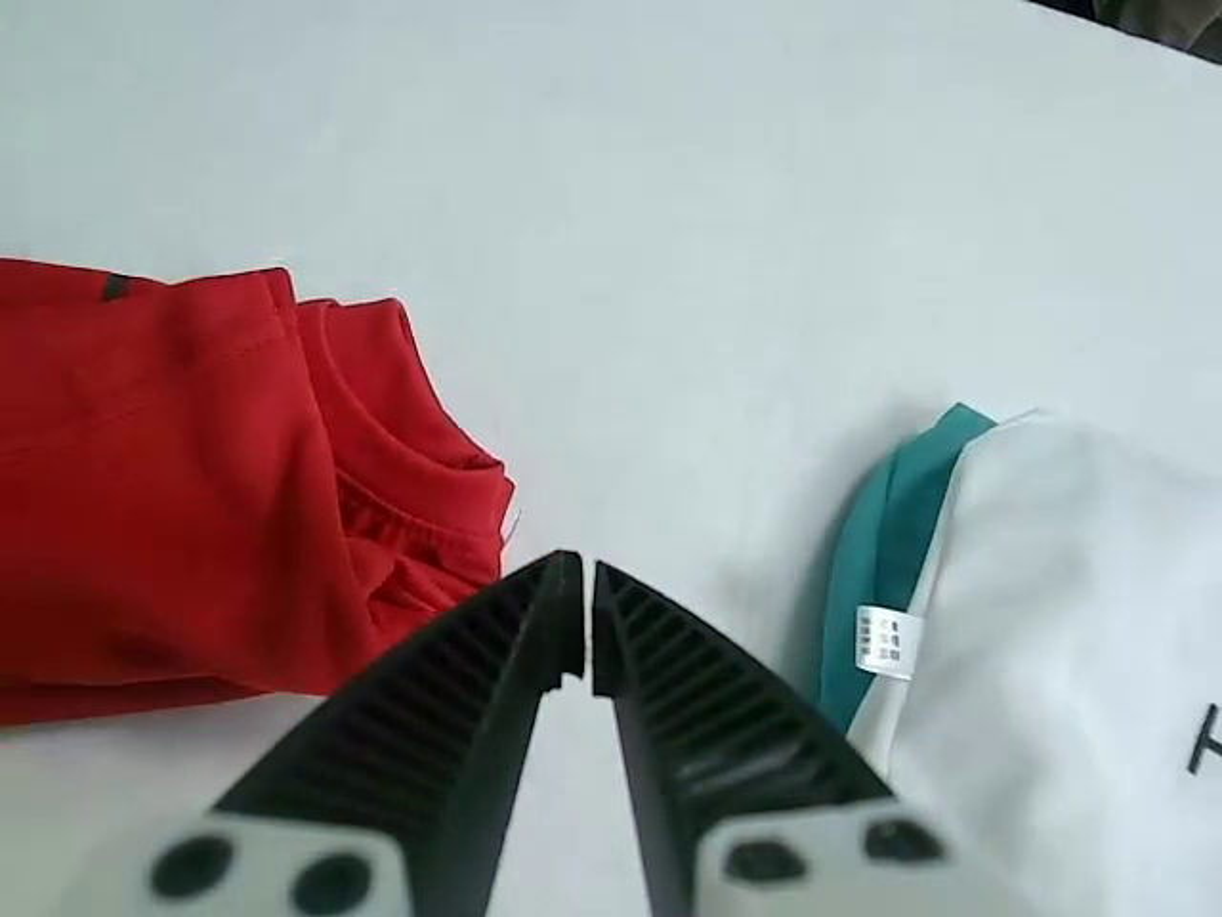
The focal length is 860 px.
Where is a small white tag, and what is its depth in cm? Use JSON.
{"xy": [879, 640], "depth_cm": 19.1}
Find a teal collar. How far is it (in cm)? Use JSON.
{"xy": [879, 554], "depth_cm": 23.0}
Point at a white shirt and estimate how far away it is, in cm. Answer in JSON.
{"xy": [1070, 633], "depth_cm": 19.4}
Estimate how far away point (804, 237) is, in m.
0.286
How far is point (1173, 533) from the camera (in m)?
0.212
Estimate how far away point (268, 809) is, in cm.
8.2
